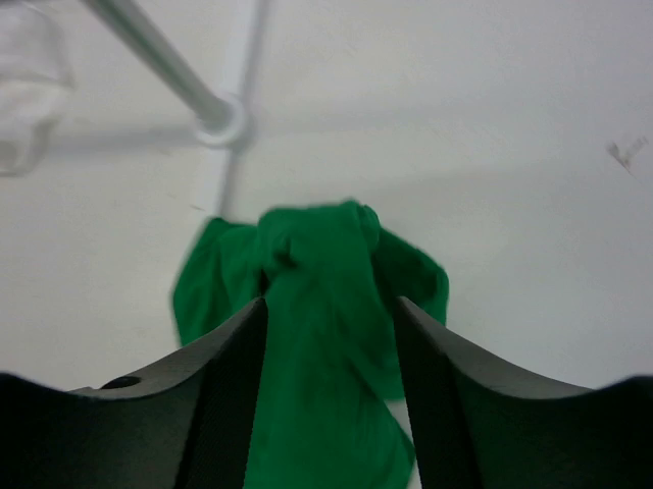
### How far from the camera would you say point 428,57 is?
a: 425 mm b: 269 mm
a

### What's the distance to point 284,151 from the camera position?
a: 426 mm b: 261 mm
a

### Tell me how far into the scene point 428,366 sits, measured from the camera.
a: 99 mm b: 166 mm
a

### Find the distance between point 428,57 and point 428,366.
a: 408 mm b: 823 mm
a

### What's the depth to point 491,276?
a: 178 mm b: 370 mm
b

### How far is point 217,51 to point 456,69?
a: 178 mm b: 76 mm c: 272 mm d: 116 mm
c

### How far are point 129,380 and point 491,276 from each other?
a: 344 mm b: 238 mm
a

